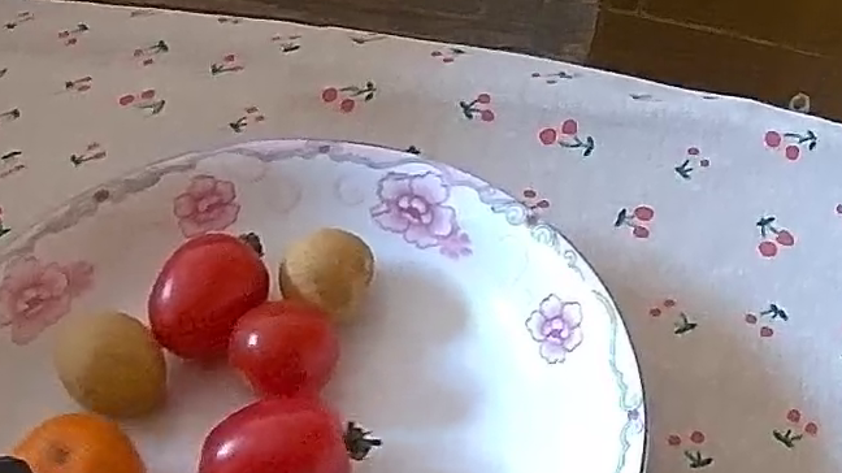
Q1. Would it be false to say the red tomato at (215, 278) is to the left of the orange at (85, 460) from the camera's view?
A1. yes

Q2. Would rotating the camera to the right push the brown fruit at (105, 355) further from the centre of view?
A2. yes

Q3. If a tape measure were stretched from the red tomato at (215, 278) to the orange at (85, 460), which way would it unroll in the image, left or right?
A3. left

